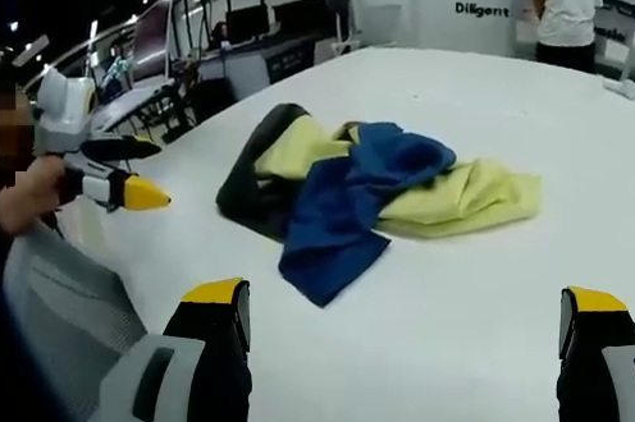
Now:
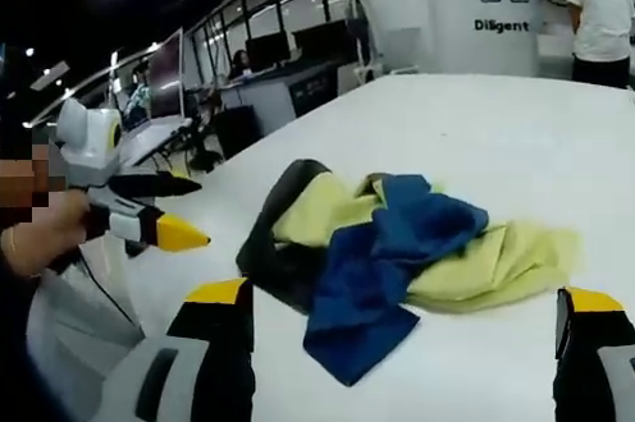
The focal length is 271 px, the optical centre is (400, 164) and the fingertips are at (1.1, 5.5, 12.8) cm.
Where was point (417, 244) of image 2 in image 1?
[388, 174]
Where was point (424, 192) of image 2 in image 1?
[396, 133]
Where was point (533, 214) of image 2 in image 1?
[498, 157]
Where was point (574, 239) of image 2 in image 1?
[535, 182]
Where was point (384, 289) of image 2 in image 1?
[357, 213]
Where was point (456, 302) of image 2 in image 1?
[424, 226]
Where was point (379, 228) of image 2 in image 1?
[354, 160]
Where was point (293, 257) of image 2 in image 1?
[271, 190]
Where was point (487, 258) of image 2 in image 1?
[453, 190]
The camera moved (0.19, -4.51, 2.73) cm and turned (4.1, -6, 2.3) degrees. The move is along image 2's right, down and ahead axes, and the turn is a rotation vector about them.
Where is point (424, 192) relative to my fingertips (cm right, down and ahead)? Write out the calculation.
Match in image 1: (396, 133)
Lens distortion: small
Corrected for the turn = (396, 133) rotated by (-4.1, 6, -2.3) degrees = (424, 152)
Parallax in y = 152 - 192 = -40 px
Pixels from centre = 152 - 164 = -12 px
Depth = (focal length * move down - pixels from centre * move ahead) / parallax = (271 * (-4.51) - (-12) * 2.73) / (-40) = (-1222.21 - (-32.76)) / (-40) = -1189.45 / (-40) = 29.7 cm
Right of the camera = (x - centre x) * depth / focal length = (424 - 400) * 29.7 / 271 = 2.6 cm
Down from the camera = (y - centre y) * depth / focal length = (192 - 164) * 29.7 / 271 = 3.1 cm
From the fingertips = (right, down, depth) - fingertips = (2.6, 3.1, 29.7) - (1.1, 5.5, 12.8) = (1.5, -2.4, 16.9) cm
Between the fingers? no
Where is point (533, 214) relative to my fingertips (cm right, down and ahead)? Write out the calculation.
Match in image 1: (498, 157)
Lens distortion: too large to triangulate
Estimated depth: about 30.3 cm
Right of the camera: about 16.4 cm
Down from the camera: about 6.2 cm
From the fingertips = (right, down, depth) - fingertips = (16.4, 6.2, 30.3) - (1.1, 5.5, 12.8) = (15.3, 0.7, 17.5) cm
Between the fingers? no
